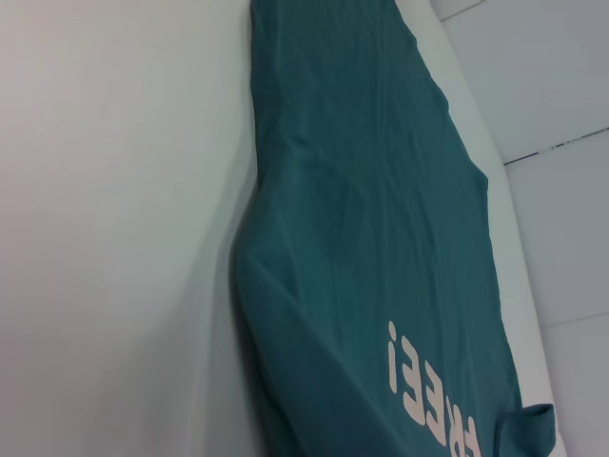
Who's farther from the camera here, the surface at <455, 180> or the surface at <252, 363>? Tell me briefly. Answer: Farther: the surface at <455, 180>
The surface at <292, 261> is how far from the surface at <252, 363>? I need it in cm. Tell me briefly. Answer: roughly 5.0 cm
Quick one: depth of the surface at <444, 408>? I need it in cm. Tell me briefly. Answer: About 42.7 cm from the camera.
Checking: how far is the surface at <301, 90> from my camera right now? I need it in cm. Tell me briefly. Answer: The surface at <301, 90> sits about 36.0 cm away.
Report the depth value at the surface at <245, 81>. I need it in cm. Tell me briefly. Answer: About 30.5 cm.
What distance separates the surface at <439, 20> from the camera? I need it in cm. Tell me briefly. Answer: About 99.5 cm from the camera.
